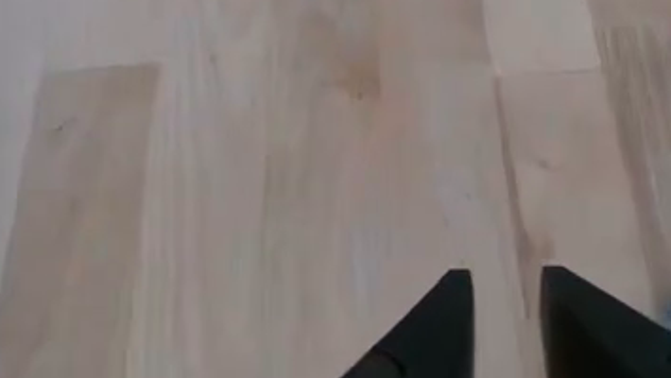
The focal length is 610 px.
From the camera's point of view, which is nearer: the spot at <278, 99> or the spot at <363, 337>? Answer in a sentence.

The spot at <363, 337> is closer.

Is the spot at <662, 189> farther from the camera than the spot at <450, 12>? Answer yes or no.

no

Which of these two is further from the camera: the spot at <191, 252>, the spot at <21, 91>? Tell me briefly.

The spot at <21, 91>, I'd say.

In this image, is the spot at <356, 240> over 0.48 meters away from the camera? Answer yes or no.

no

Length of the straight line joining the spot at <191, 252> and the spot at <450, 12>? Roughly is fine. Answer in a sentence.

I'd say 0.15 meters.

